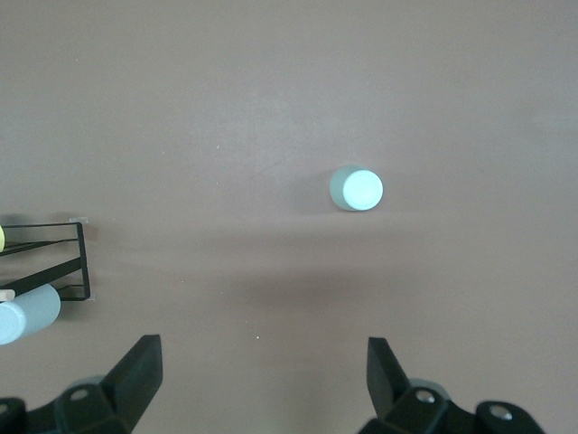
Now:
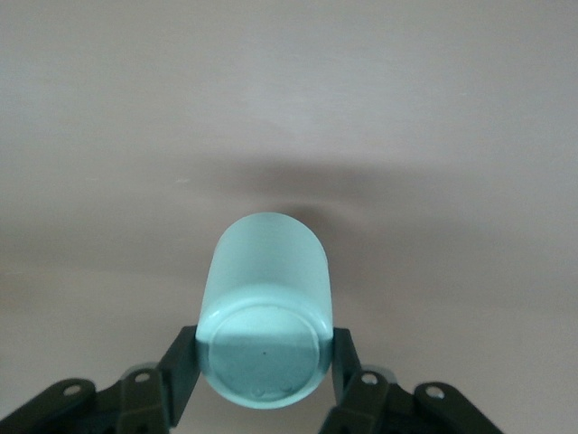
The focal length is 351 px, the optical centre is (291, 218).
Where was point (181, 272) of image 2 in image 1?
[223, 203]
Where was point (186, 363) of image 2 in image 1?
on the gripper
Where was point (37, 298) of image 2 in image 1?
[133, 233]
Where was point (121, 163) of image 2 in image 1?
[184, 140]
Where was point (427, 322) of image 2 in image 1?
[373, 215]
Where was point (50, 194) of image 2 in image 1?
[141, 164]
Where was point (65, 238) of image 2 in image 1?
[151, 190]
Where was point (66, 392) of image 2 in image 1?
on the gripper
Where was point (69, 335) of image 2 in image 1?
[154, 255]
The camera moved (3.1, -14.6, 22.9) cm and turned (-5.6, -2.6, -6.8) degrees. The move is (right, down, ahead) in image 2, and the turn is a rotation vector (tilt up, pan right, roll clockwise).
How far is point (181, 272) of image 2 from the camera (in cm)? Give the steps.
Match in image 1: (223, 203)
Lens distortion: small
With the camera's turn undone = (223, 203) rotated by (5.6, 2.6, 6.8) degrees = (243, 162)
Parallax in y = 162 - 272 = -110 px
Pixels from centre = 162 - 218 = -56 px
Depth = (focal length × move down - pixels from centre × move ahead) / parallax = (351 × (-14.6) - (-56) × 22.9) / (-110) = (-5124.6 - (-1282.4)) / (-110) = -3842.2 / (-110) = 34.9 cm
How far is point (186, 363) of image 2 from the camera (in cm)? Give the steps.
Match in image 1: it moves with the camera, so can't triangulate
Depth by eye ≈ 13.6 cm
